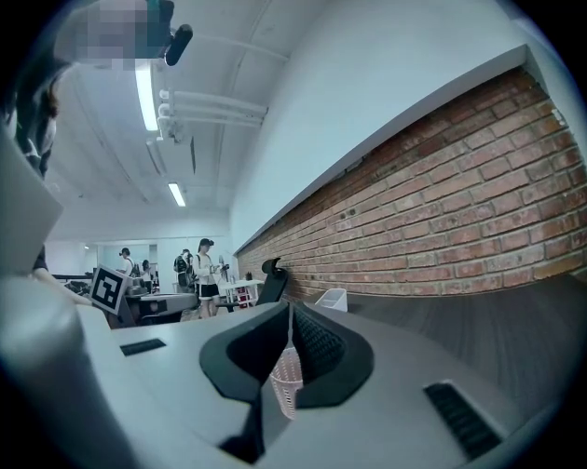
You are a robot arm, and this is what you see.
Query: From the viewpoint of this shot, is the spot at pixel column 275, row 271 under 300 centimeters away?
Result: yes
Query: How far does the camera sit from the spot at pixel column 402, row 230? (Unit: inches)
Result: 20 inches
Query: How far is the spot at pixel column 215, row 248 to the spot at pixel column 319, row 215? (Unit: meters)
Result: 4.32 meters
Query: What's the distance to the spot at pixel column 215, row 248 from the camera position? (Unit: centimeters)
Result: 426 centimeters
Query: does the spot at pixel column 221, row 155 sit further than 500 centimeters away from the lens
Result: no
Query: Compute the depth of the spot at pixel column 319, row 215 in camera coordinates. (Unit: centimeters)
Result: 97 centimeters
